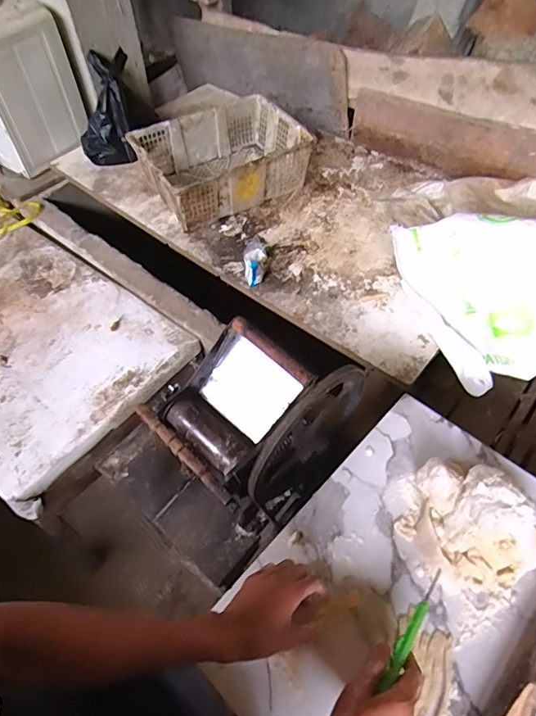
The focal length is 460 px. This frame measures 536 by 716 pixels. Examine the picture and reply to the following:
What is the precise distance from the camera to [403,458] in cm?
69.9

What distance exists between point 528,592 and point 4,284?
52.39 inches

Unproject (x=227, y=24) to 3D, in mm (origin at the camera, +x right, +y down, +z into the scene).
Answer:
(-147, -1222, 1688)

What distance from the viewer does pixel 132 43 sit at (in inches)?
60.81

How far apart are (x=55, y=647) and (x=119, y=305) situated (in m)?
0.945

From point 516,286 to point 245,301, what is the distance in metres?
0.796

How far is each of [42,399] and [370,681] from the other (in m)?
0.868

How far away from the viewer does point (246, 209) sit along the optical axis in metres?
1.386

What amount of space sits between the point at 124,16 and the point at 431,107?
1.011 metres

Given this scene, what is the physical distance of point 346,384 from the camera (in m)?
0.712

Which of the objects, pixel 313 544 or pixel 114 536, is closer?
pixel 313 544

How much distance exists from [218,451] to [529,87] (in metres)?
1.292

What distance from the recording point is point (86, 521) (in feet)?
4.776

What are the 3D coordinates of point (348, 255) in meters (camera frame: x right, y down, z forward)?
(0.223, -0.286, 1.282)

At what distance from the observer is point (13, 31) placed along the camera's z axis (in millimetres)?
1266

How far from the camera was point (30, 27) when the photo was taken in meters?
1.279

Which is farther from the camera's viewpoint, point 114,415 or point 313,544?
point 114,415

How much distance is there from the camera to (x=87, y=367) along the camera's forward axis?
42.99 inches

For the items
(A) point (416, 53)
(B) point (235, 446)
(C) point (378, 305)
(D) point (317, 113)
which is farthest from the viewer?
(D) point (317, 113)

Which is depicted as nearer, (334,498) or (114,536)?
(334,498)

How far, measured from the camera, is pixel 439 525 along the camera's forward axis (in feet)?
1.994

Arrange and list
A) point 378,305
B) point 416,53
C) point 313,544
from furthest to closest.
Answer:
point 416,53 > point 378,305 > point 313,544

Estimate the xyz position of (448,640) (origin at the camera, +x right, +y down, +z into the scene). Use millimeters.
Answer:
(217, 340, 555)
